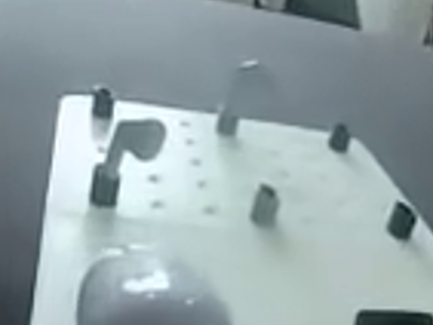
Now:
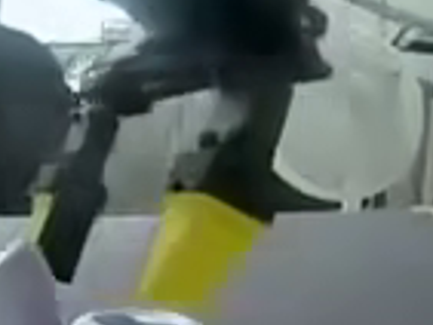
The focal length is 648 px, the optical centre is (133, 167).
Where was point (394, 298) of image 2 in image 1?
out of view
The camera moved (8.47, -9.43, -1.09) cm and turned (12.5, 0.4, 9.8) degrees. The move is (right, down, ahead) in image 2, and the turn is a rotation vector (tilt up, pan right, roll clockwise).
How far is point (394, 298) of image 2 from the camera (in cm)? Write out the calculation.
Match in image 1: out of view, so can't triangulate
Depth by eye ~ 48.5 cm
